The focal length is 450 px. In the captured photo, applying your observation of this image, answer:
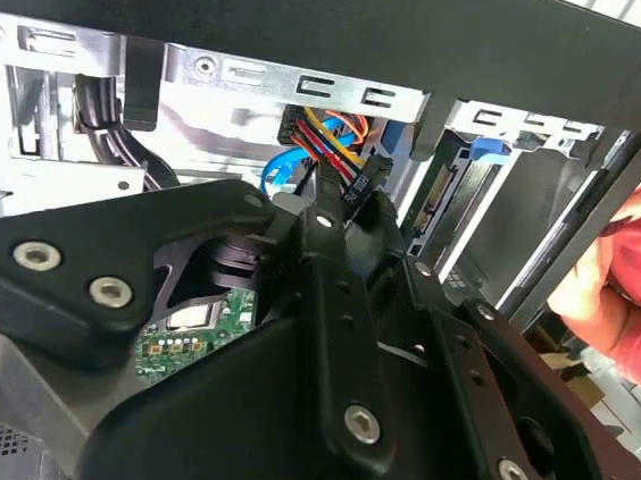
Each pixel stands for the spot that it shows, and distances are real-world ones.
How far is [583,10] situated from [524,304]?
16.0cm

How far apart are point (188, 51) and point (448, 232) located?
0.153 metres

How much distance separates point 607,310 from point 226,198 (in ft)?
2.227

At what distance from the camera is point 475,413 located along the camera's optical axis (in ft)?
0.254

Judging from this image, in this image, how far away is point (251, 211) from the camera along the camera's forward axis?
113 mm

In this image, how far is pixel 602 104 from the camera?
17.1 centimetres

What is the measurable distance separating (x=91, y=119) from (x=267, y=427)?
12.5cm

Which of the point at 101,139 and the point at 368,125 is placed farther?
the point at 368,125

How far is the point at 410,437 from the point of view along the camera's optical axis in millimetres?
76

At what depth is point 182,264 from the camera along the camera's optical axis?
98mm

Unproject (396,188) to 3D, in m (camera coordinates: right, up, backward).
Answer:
(0.036, 0.025, -0.216)

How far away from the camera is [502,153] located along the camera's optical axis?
0.188m

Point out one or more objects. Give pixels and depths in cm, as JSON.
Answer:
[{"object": "black plug", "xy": [365, 177], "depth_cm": 16.0}]

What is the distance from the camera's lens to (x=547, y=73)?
0.153 m

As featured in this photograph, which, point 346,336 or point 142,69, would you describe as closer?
point 346,336

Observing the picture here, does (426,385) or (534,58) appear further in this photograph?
(534,58)

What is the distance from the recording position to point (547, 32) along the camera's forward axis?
0.466 feet

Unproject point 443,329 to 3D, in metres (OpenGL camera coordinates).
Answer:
(0.026, -0.019, -0.098)
